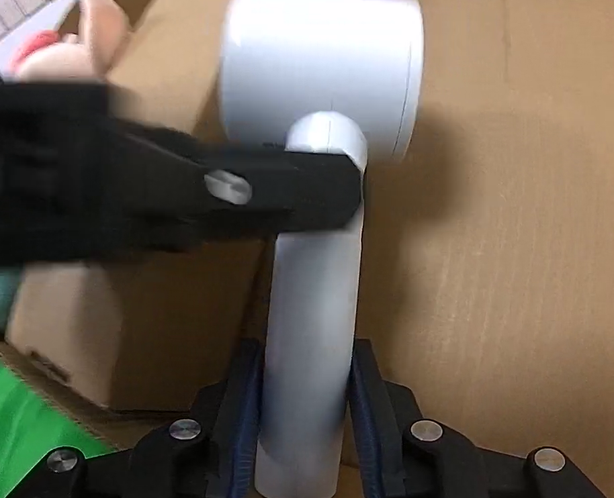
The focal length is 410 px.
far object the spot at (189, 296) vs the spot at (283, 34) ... spot at (189, 296)
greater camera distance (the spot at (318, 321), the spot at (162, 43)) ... spot at (162, 43)
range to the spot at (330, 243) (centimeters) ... 10.2
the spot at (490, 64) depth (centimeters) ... 16.1
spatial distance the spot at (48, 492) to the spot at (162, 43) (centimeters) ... 15.9
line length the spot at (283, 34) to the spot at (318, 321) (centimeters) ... 7.5
